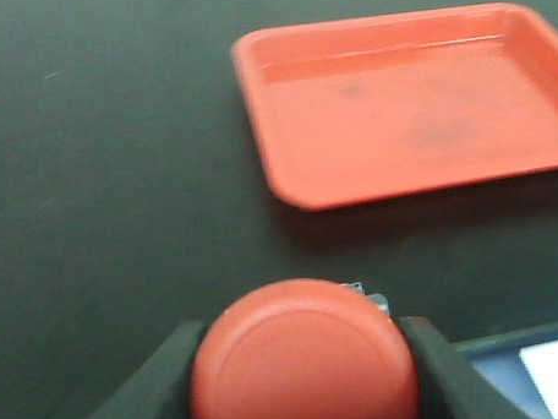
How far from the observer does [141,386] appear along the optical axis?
0.295 feet

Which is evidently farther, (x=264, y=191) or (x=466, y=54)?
(x=466, y=54)

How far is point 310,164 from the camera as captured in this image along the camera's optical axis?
52.8 cm

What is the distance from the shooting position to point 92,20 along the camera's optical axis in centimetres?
72.9

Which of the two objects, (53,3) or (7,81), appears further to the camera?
(53,3)

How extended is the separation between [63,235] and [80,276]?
0.047 m

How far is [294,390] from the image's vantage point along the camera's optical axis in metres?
0.101

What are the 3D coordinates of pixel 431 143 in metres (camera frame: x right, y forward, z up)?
(0.139, 0.544, 0.060)

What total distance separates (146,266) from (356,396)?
375 mm

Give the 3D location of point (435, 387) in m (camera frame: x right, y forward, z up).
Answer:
(0.024, 0.091, -0.027)

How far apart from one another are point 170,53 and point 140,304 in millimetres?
338

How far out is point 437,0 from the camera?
74.8 cm

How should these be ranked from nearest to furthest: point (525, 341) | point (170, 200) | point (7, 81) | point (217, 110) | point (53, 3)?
1. point (525, 341)
2. point (170, 200)
3. point (217, 110)
4. point (7, 81)
5. point (53, 3)

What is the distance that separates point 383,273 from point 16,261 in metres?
0.275

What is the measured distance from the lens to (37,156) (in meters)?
0.553

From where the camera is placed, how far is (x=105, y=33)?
2.319ft

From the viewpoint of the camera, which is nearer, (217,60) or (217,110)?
(217,110)

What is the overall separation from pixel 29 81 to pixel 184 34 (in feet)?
0.570

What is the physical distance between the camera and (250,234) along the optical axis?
47.7 cm

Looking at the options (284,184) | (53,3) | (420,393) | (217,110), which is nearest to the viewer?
(420,393)

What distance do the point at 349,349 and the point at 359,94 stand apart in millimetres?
522

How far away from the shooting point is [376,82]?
616 mm

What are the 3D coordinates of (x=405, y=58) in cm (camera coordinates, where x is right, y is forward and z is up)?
(13.7, 64.9, 16.4)
